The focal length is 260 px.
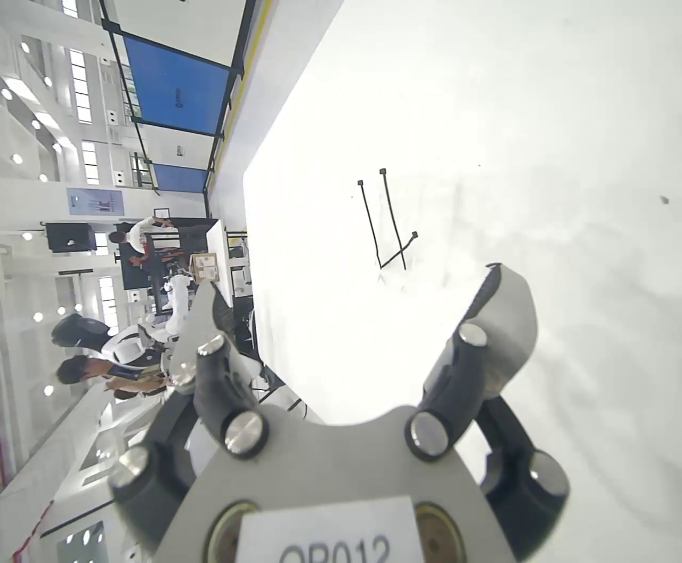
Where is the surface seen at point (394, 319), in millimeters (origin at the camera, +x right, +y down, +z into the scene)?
(56, 55, 262)

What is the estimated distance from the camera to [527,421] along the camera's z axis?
0.543ft

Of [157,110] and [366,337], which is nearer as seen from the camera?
[366,337]

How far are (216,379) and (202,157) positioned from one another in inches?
183.90

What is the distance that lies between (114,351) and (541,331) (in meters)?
1.989

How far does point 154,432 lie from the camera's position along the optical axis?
0.223 feet

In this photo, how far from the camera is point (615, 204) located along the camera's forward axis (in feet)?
0.409

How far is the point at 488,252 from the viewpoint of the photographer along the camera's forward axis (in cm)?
17.8

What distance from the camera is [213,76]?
245.3 centimetres

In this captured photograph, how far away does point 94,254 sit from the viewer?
4.382 meters

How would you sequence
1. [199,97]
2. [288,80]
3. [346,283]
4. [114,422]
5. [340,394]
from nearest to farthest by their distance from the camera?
1. [346,283]
2. [340,394]
3. [288,80]
4. [199,97]
5. [114,422]

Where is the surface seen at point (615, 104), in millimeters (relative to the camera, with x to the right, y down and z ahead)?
(137, -83, 121)

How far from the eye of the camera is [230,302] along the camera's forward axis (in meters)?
1.507

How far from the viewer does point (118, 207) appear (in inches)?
167.27

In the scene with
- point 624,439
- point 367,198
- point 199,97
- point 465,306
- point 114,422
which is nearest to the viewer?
point 624,439

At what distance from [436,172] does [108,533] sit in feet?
22.968

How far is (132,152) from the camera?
4.242 meters

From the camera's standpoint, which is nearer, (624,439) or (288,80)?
(624,439)

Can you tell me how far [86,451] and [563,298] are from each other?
735.8 cm

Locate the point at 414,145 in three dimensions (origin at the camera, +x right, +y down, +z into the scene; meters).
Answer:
(0.065, -0.113, 0.219)

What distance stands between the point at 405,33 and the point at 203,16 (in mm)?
2770

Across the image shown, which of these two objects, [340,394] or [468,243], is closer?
[468,243]

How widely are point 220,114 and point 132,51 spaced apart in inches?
37.05
